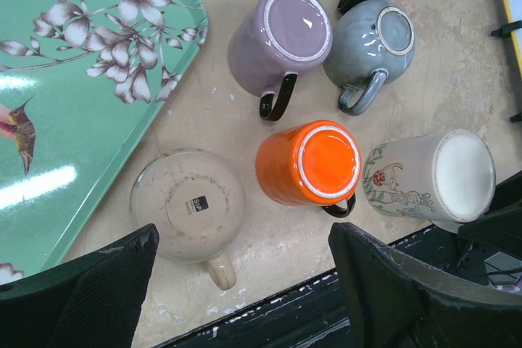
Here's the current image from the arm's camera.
**If the gripper moved sideways into the handle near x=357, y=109, which side of the gripper, right or left, would lead into the contact, as the camera sees it?**
right

**Suppose you stand behind the camera facing the same way. Which shoulder, left or right, is the handle farther from?**
left

**If someone wants the gripper to touch the orange mug, which way, right or left, should they move it in the camera's view?**
right

**If the next step is backing off from the orange mug, which way, left or right in the camera image, should the gripper head?**
left

